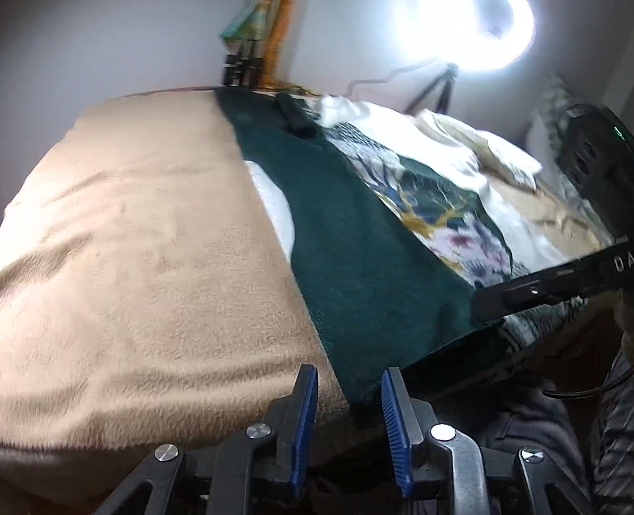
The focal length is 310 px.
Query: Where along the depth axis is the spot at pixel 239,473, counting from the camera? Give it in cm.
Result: Roughly 5.4 centimetres.
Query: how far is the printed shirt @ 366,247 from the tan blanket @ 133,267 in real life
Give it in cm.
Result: Just about 16.5 centimetres.
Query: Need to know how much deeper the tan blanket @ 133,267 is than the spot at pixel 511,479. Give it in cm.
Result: By about 11.9 centimetres.
